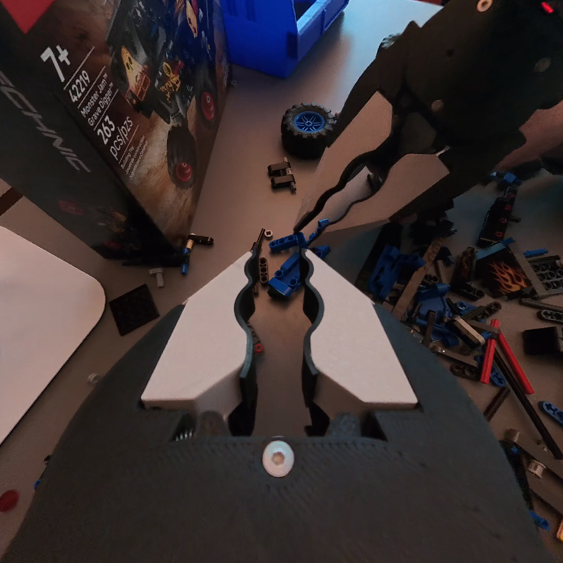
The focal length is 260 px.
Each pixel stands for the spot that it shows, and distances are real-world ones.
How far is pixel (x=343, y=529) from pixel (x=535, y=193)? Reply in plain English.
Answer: Around 334 mm.
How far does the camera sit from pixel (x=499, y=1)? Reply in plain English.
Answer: 119 mm, roughly.
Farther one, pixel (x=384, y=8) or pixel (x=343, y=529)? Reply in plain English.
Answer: My answer is pixel (x=384, y=8).
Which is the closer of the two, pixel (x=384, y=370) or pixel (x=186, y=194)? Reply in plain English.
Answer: Pixel (x=384, y=370) is closer to the camera.
